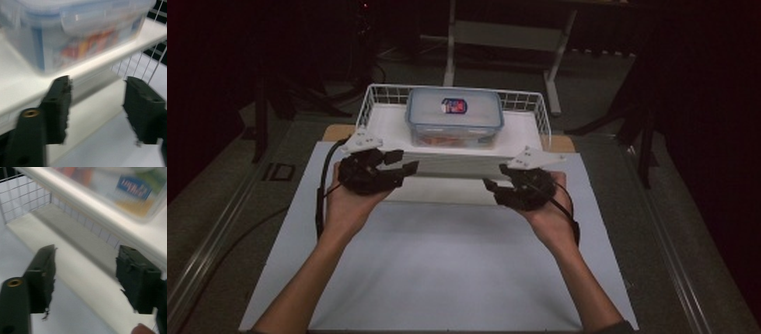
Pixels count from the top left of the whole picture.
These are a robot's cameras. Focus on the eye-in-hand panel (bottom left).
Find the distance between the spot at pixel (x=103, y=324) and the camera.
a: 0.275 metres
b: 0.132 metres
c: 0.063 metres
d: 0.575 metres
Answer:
a
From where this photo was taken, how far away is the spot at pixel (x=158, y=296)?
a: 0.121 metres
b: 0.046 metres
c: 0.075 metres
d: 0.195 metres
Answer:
c
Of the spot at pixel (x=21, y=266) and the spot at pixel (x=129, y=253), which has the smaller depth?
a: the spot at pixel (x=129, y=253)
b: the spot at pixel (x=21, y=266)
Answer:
a
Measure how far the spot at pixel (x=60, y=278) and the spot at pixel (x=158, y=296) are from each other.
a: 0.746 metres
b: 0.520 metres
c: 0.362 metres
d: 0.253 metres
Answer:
d
